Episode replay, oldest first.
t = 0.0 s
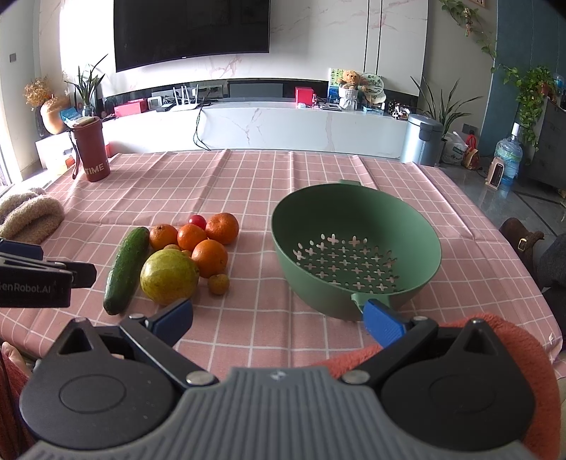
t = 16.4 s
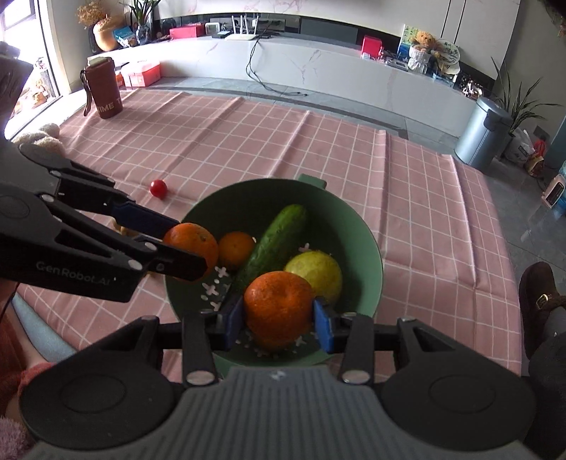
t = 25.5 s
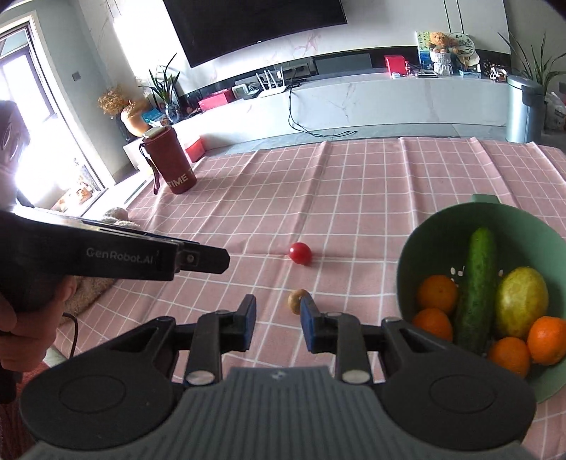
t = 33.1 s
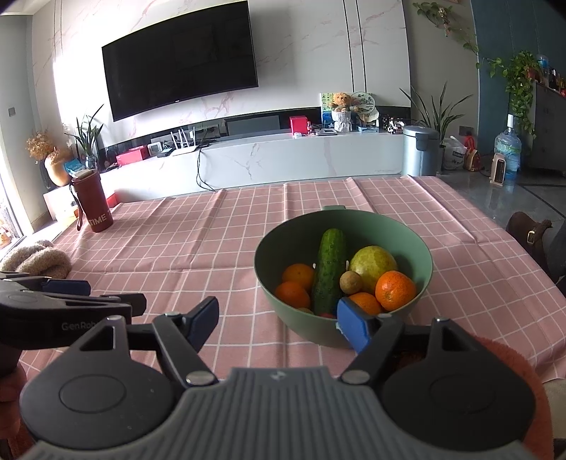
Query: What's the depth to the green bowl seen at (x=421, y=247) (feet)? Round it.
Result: ~1ft
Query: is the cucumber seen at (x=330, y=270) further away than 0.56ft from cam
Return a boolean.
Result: true
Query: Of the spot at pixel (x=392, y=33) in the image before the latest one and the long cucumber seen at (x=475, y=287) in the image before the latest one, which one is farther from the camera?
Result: the spot at pixel (x=392, y=33) in the image before the latest one
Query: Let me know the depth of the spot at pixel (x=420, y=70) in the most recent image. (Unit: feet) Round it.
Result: ~5ft
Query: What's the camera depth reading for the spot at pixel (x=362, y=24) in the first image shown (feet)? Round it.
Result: ~4ft
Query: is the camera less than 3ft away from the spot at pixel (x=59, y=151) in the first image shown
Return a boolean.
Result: false
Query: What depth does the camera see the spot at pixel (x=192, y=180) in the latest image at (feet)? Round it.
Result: ~6ft
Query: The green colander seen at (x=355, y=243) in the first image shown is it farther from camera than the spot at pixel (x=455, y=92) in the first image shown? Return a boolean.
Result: false
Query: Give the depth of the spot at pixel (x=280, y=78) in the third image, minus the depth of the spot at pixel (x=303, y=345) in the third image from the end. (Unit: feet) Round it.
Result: 5ft
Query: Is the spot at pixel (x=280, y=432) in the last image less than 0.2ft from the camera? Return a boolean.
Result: true
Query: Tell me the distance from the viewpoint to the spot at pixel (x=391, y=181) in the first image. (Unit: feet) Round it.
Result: ~2ft
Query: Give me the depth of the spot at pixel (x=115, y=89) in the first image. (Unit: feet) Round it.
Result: ~5ft
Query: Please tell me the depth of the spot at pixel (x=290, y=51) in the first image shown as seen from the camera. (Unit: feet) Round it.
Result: ~5ft
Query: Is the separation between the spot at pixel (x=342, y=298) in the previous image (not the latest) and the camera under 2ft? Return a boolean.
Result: true
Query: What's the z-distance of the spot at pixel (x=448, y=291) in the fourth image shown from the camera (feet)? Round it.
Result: ~1ft
